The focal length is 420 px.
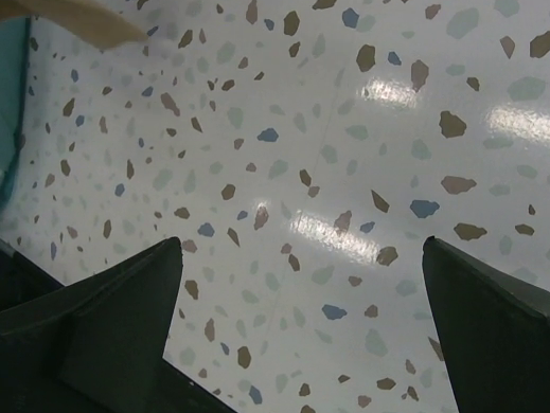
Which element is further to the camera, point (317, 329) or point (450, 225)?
point (317, 329)

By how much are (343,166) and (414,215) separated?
6.2cm

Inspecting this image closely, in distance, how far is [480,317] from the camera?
9.8 centimetres

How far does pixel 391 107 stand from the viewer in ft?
0.915

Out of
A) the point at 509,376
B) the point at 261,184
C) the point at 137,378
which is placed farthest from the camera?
the point at 261,184

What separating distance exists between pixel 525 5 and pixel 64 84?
1.499 feet

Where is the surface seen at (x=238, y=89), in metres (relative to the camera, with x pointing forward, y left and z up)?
(0.348, 0.030, 0.097)

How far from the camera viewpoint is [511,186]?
0.790 feet

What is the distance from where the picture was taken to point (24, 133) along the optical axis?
52.5cm

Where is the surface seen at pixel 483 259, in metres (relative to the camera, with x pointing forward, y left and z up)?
(0.251, -0.130, -0.033)

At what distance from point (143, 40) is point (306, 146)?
204 mm

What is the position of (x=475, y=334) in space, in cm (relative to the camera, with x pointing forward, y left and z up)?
(10.1, -5.0, -3.2)

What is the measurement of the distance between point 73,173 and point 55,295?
0.420 m

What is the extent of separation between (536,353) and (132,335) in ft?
0.302

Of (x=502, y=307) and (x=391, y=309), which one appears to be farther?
(x=391, y=309)

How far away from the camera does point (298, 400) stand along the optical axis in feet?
1.076

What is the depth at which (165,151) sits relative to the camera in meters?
0.397

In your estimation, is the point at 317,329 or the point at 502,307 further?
the point at 317,329

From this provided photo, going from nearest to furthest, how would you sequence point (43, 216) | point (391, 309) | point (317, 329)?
point (391, 309) → point (317, 329) → point (43, 216)

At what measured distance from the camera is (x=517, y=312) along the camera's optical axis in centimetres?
8.0

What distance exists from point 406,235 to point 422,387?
10.3cm

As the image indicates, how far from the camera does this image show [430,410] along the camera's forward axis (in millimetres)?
272

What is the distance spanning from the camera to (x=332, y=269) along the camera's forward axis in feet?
1.010
